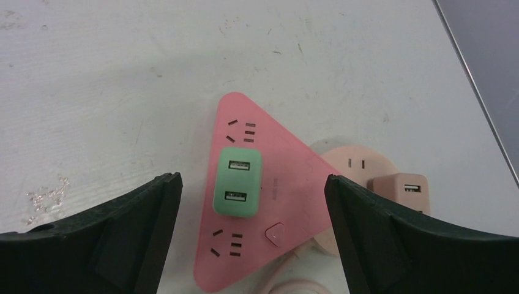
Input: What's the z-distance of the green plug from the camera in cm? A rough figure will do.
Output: 16 centimeters.
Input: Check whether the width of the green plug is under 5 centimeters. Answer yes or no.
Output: Yes.
